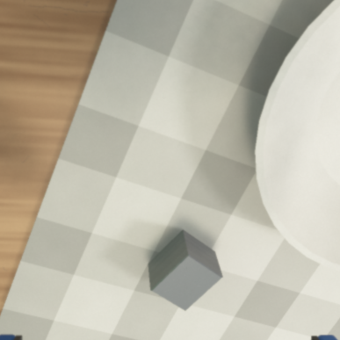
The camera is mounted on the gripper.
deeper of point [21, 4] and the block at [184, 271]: The block at [184, 271]
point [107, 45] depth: 164 mm
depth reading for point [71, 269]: 212 mm
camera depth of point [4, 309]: 220 mm
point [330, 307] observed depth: 243 mm
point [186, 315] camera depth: 234 mm
